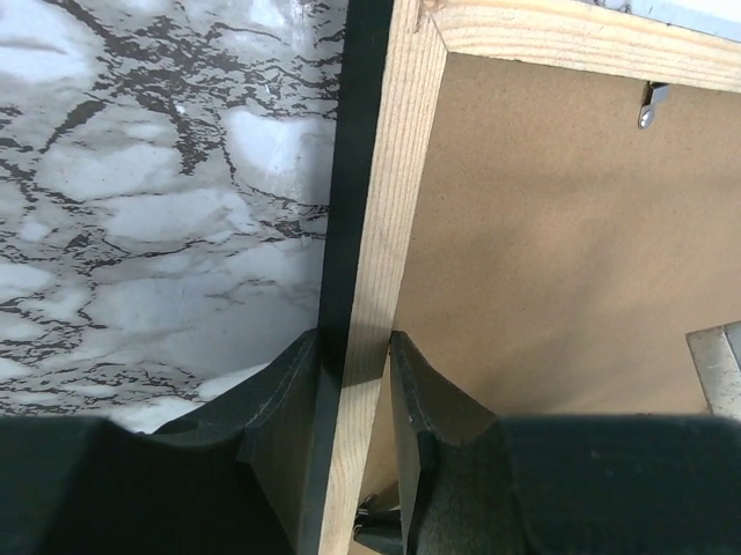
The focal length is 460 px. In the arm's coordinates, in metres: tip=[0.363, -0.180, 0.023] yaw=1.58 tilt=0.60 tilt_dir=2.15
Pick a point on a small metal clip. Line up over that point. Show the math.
Small metal clip: pixel (657, 91)
Where the gripper would land: (353, 340)
Offset right in the image ≈ 0.120 m
Offset up in the image ≈ 0.069 m
Image right, in the arm's axes = (cos(yaw), sin(yaw)) = (cos(1.58), sin(1.58)) = (-0.009, 1.000)
Image up, in the arm's axes = (-sin(yaw), cos(yaw)) = (-1.000, -0.009)
Move = offset right · image right + offset up · image up = 0.120 · (-0.009, 1.000) + 0.069 · (-1.000, -0.009) = (-0.070, 0.119) m
Goal = tip + move = (0.363, -0.180) + (-0.070, 0.119) = (0.293, -0.061) m
Distance to move = √((-0.070)² + 0.119²) = 0.138 m
Lined up already (within 0.02 m)? 0.138 ≥ 0.02, so no
